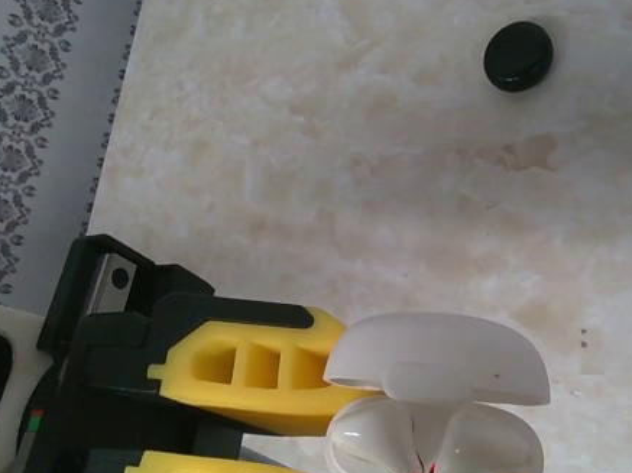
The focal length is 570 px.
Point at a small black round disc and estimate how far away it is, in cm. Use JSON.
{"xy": [521, 51], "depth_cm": 39.4}
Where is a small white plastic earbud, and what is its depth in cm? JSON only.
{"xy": [489, 441], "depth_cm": 11.3}
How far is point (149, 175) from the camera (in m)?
0.622
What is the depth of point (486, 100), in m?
0.425
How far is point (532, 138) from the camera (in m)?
0.402
